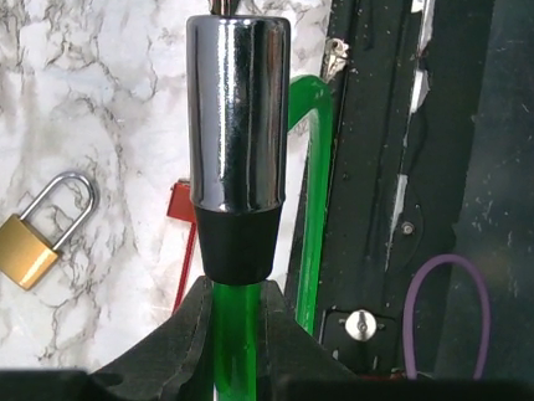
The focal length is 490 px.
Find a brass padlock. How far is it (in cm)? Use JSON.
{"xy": [16, 248], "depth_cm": 43.6}
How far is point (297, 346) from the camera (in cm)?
9.2
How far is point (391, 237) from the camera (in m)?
0.45
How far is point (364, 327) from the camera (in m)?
0.46
